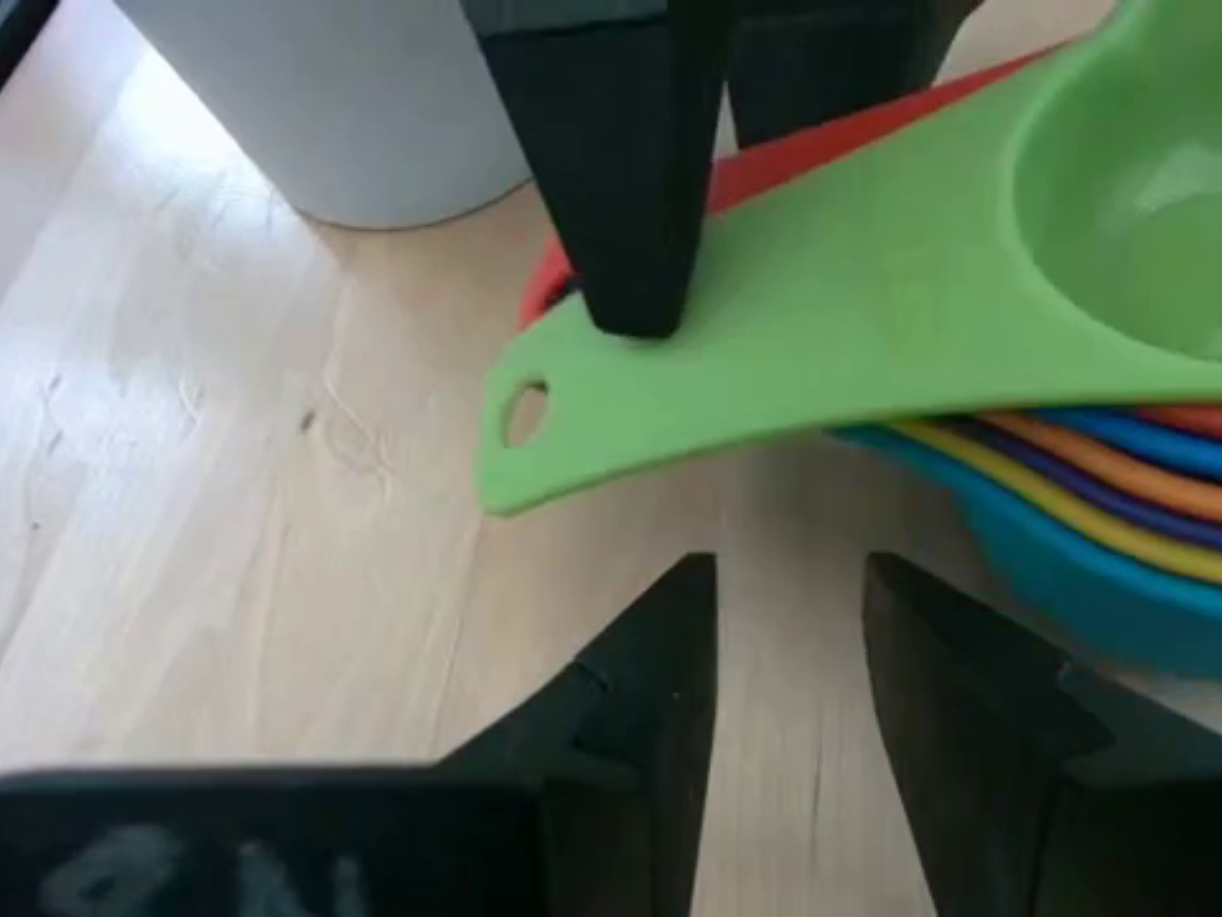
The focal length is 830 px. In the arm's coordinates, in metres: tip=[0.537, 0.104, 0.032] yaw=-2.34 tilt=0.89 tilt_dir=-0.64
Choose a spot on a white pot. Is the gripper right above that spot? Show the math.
White pot: at (370, 103)
Spot straight below the gripper: (823, 667)
Offset right in the picture ≈ -0.083 m
Offset up in the picture ≈ 0.106 m
Picture right, in the arm's axes = (cos(yaw), sin(yaw)) = (cos(-2.34), sin(-2.34)) = (-0.696, -0.718)
Picture up, in the arm's axes = (-sin(yaw), cos(yaw)) = (0.718, -0.696)
Move = offset right × picture right + offset up × picture up = -0.083 × (-0.696, -0.718) + 0.106 × (0.718, -0.696) = (0.134, -0.014) m
Target = tip + move = (0.537, 0.104) + (0.134, -0.014) = (0.671, 0.090) m
Length of the move = √(0.134² + (-0.014)²) = 0.135 m
Lined up (within 0.02 m)? 0.135 ≥ 0.02, so no
